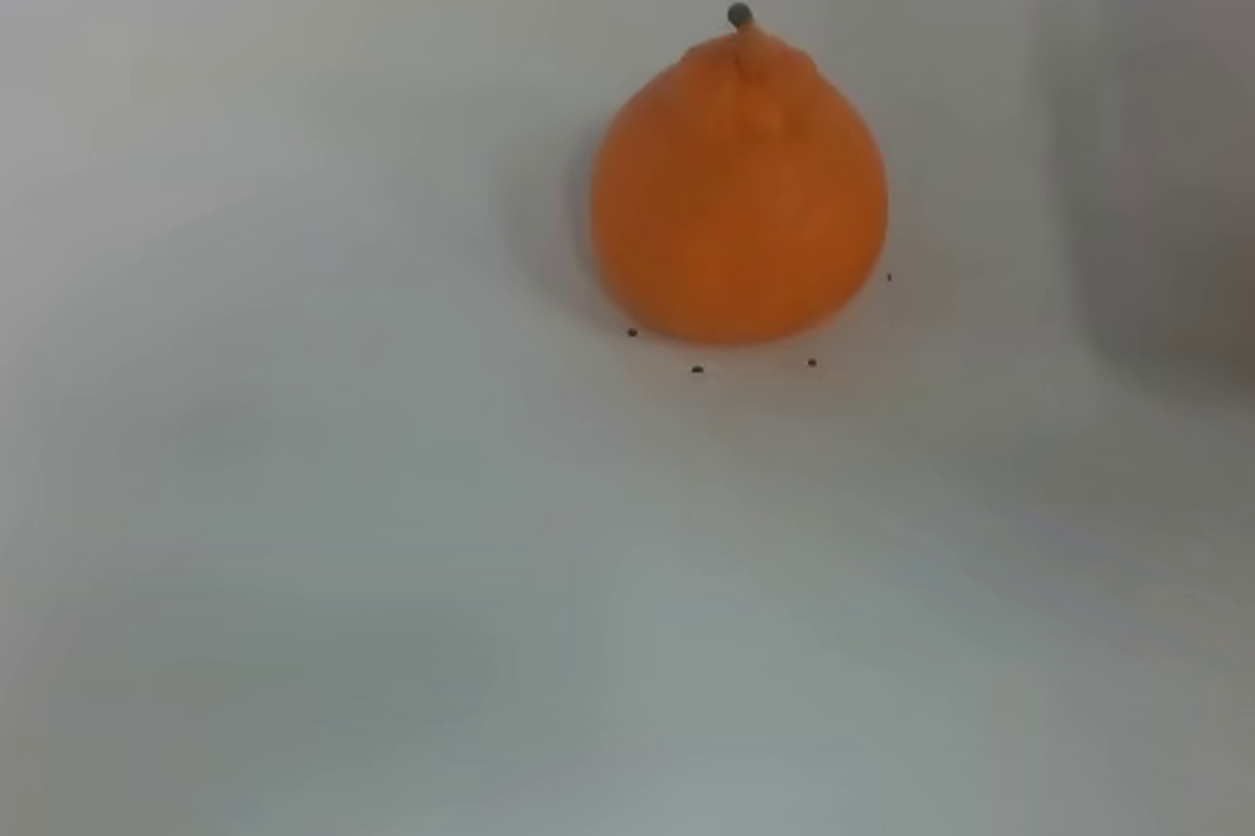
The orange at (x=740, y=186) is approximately 8.4 centimetres in width.
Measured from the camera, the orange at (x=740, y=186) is 43.8 centimetres away.
